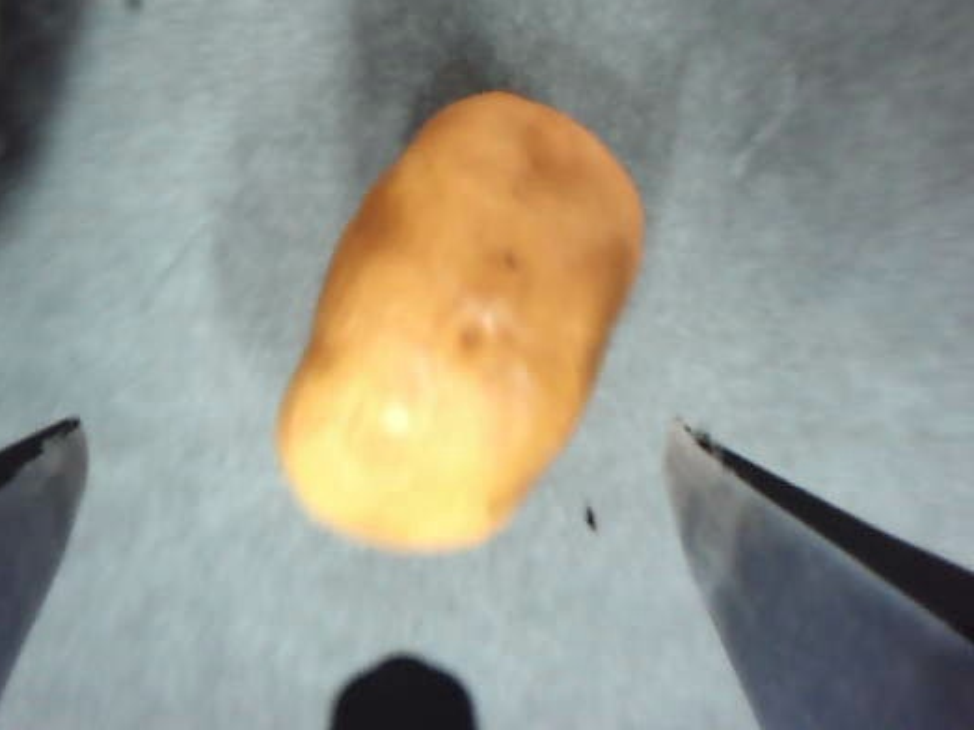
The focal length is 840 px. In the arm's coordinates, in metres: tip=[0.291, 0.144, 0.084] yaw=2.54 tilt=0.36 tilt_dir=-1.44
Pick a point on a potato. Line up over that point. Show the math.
Potato: pixel (464, 326)
Where the gripper would land: (414, 414)
Gap right in the picture ≈ 0.009 m
Gap up in the picture ≈ 0.016 m
Picture right, in the arm's axes = (cos(yaw), sin(yaw)) = (cos(2.54), sin(2.54)) = (-0.824, 0.566)
Picture up, in the arm's axes = (-sin(yaw), cos(yaw)) = (-0.566, -0.824)
Move = gap right × picture right + gap up × picture up = 0.009 × (-0.824, 0.566) + 0.016 × (-0.566, -0.824) = (-0.016, -0.008) m
Target = tip + move = (0.291, 0.144) + (-0.016, -0.008) = (0.275, 0.136) m
Length of the move = √((-0.016)² + (-0.008)²) = 0.018 m
Lined up before moving (within 0.02 m)? 0.018 < 0.02, so yes
